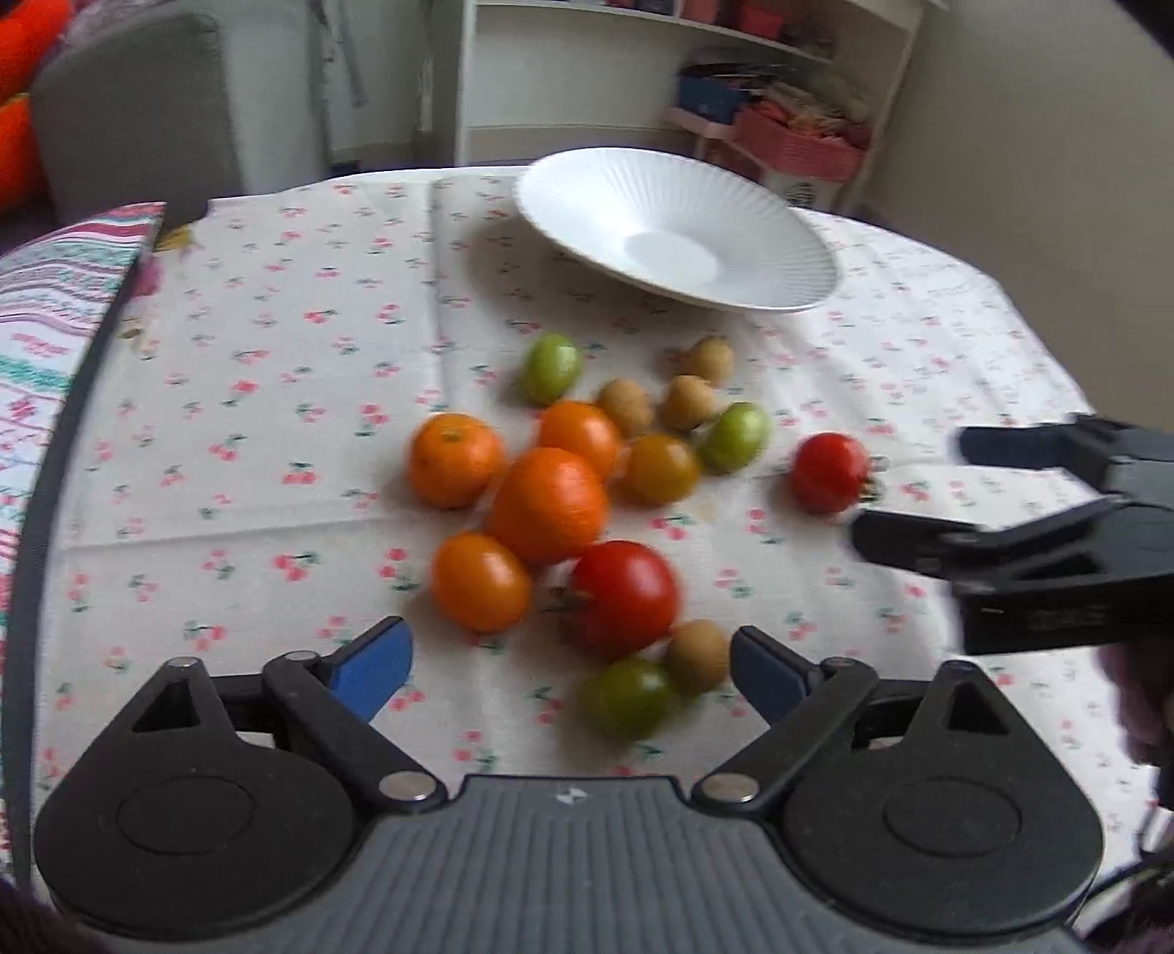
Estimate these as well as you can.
Question: Hey, quick question: would the red tomato @ 624,599 be narrow enough for the gripper if the fingers open to 0.02 meters? Answer yes or no.
Answer: no

Question: Is the white ribbed plate @ 676,228 closer to the camera than the brown fruit @ 698,665? Answer closer if so, farther if not.
Answer: farther

Question: Suppose the white ribbed plate @ 676,228 doesn't move. Would the red tomato @ 624,599 have to travel farther from the camera or closer to the camera to reach it?
Answer: farther

Question: For moving the red tomato @ 624,599 to the white ribbed plate @ 676,228, state the direction in the image: up or down.
Answer: up

Question: If the robot picked up the white ribbed plate @ 676,228, which way would it have to carry it in the image to reach the brown fruit @ 698,665, down or up?
Answer: down

